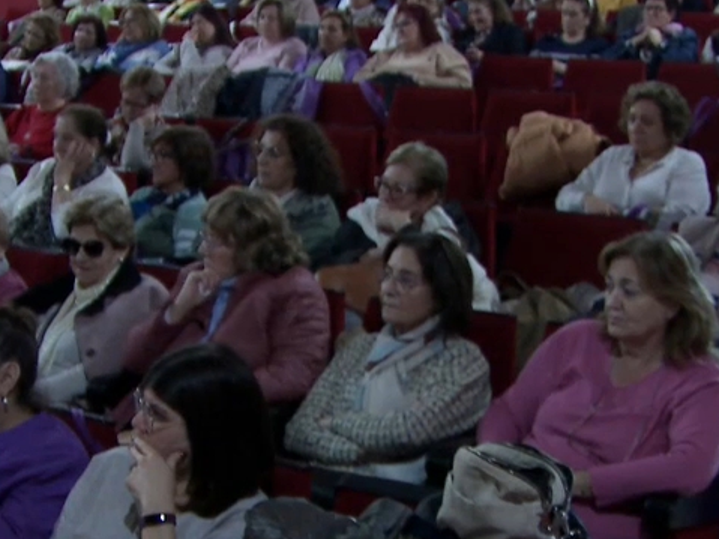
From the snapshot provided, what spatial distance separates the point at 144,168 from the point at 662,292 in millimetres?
2925

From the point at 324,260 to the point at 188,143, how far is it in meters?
0.64

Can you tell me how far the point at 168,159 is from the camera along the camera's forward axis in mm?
4162

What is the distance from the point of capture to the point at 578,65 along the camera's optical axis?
237 inches

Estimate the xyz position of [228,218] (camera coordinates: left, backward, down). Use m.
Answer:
(0.31, -3.16, -0.12)

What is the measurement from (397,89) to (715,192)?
1.53m

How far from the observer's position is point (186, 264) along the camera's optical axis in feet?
13.0

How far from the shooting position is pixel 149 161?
16.9 feet

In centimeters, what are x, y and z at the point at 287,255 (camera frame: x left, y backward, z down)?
(17, -317, -3)

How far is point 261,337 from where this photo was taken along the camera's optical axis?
309 cm

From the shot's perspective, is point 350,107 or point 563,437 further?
point 350,107

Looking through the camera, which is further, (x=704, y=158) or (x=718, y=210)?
(x=704, y=158)

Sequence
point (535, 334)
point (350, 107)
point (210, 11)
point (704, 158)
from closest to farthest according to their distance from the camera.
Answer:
point (535, 334) < point (704, 158) < point (350, 107) < point (210, 11)

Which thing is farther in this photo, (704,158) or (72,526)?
(704,158)

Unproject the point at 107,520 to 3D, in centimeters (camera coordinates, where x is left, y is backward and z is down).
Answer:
(41, -222, 41)

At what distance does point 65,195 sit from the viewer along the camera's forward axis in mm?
4354

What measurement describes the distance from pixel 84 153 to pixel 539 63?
8.33 feet

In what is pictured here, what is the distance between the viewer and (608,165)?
4380 millimetres

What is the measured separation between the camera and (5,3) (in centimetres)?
1160

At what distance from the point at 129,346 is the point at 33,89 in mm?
2821

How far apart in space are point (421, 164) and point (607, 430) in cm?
130

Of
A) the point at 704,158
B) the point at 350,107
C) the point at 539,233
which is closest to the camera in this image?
the point at 539,233

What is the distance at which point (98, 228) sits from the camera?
3308 mm
